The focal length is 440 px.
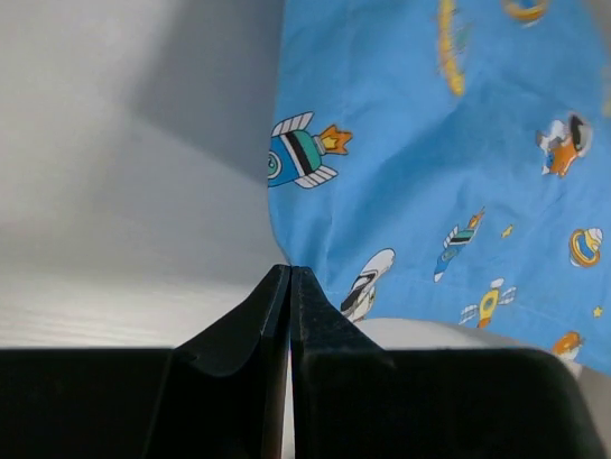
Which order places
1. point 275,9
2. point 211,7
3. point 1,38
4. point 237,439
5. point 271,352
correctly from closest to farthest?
point 237,439 → point 271,352 → point 1,38 → point 211,7 → point 275,9

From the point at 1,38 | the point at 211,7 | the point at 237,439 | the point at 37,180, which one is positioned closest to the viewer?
the point at 237,439

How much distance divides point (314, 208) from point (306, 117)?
0.039 m

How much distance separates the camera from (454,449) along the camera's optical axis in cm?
2.9

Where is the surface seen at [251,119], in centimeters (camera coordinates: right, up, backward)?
(-3.1, 6.4, -25.5)

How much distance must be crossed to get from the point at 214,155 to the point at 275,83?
5.7 cm

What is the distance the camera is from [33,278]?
0.687 feet

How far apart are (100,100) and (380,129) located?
0.440ft

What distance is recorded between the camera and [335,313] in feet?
0.324

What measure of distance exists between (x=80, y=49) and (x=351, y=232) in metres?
0.150

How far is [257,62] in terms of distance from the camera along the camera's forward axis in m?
0.249

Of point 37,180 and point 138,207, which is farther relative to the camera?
point 138,207

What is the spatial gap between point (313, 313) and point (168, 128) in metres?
0.166

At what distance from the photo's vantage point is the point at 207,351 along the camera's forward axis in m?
0.076

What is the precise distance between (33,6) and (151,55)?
0.052 m

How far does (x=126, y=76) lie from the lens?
0.211 m

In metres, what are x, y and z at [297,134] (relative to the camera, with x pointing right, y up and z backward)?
(-0.003, 0.040, -0.185)

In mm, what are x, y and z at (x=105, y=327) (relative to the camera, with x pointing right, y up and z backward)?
(-108, -53, -236)

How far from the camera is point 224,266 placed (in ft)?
0.886

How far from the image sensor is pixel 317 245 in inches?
7.65

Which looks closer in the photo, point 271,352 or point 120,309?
point 271,352

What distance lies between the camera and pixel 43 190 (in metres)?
0.202
